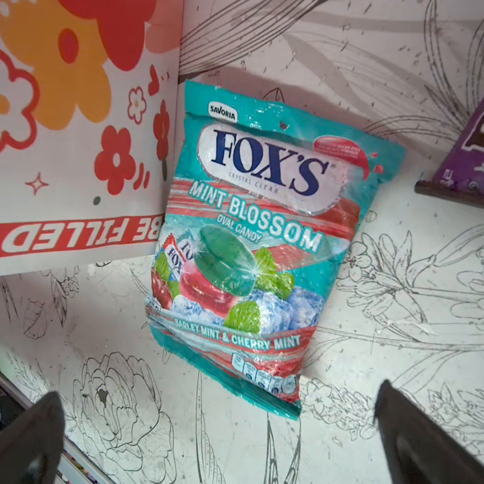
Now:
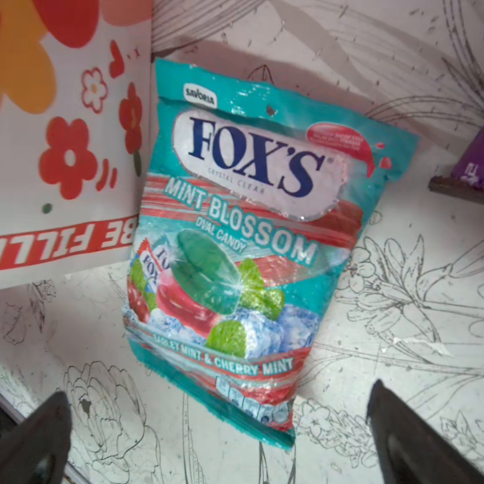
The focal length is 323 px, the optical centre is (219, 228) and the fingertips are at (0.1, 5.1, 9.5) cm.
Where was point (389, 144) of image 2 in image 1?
[382, 153]
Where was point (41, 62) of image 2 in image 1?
[102, 82]
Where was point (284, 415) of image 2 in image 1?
[291, 388]
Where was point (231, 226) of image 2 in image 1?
[248, 220]
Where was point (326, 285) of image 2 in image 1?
[329, 270]
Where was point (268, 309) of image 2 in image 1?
[280, 290]
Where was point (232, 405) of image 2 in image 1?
[245, 381]
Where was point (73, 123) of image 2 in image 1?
[120, 131]
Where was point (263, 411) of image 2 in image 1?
[274, 382]
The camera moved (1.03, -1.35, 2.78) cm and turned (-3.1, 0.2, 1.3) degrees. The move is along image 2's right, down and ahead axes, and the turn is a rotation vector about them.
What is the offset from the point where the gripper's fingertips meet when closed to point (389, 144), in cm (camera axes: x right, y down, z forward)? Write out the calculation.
Match in image 1: (382, 153)
Lens distortion: small
Corrected for the turn = (382, 153) rotated by (3.1, -0.2, -1.3) degrees = (381, 131)
Shift in y = 131 − 144 = -13 px
Pixels from centre = 131 − 228 = -97 px
Depth = (focal length × move down − pixels from centre × move ahead) / shift = (323 × (-1.35) − (-97) × 2.78) / (-13) = (-436.05 − (-269.66)) / (-13) = -166.39 / (-13) = 12.8 cm
Right of the camera ≈ 6.8 cm
Down from the camera ≈ -3.1 cm
Offset = (right, down, depth) − fingertips = (6.8, -3.1, 12.8) − (0.1, 5.1, 9.5) = (6.7, -8.2, 3.3) cm
Between the fingers? no
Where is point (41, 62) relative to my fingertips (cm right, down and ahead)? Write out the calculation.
Match in image 1: (102, 82)
Lens distortion: small
Corrected for the turn = (102, 82) rotated by (3.1, -0.2, -1.3) degrees = (94, 63)
Shift in x = 94 − 41 = 53 px
Pixels from centre = 94 − 219 = -125 px
Depth = (focal length × move right − pixels from centre × move ahead) / shift = (323 × 1.03 − (-125) × 2.78) / 53 = (332.69 − (-347.5)) / 53 = 680.19 / 53 = 12.8 cm
Right of the camera ≈ -7.1 cm
Down from the camera ≈ -6.1 cm
Offset = (right, down, depth) − fingertips = (-7.1, -6.1, 12.8) − (0.1, 5.1, 9.5) = (-7.2, -11.2, 3.3) cm
Between the fingers? no
